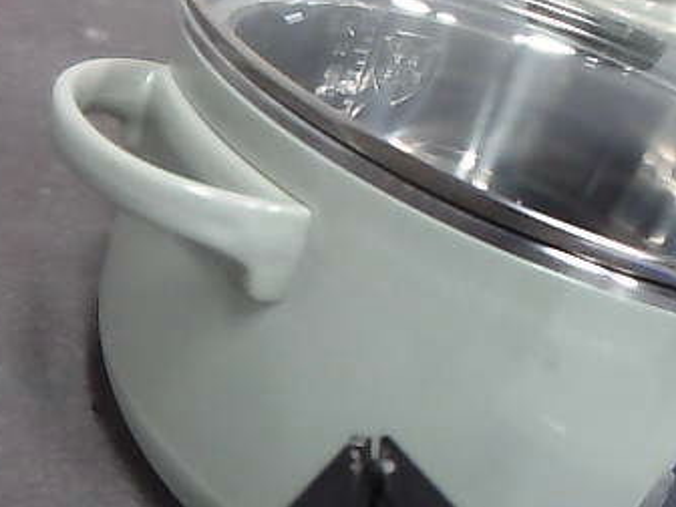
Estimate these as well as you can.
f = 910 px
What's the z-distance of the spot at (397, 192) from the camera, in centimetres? 18.6 centimeters
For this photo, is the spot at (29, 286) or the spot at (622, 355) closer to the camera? the spot at (622, 355)
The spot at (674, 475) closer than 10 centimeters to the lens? no
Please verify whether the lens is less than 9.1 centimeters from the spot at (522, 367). no
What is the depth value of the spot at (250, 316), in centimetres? 21.3 centimeters
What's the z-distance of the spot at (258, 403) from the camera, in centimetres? 21.9 centimeters
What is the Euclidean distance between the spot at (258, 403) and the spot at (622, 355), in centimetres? 8.6 centimeters
